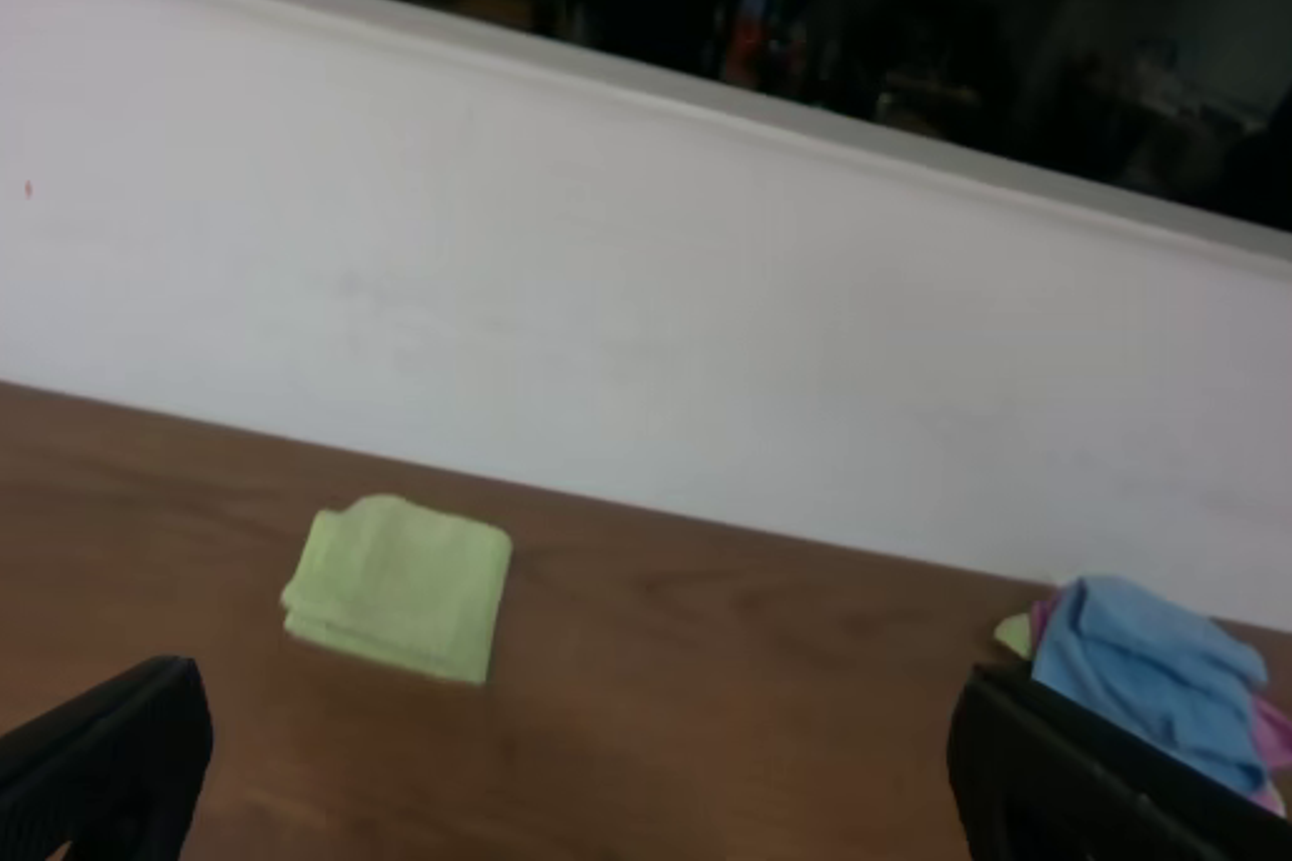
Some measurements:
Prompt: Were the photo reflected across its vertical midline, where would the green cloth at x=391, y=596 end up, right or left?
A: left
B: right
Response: B: right

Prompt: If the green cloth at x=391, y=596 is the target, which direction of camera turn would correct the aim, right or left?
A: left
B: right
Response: A: left

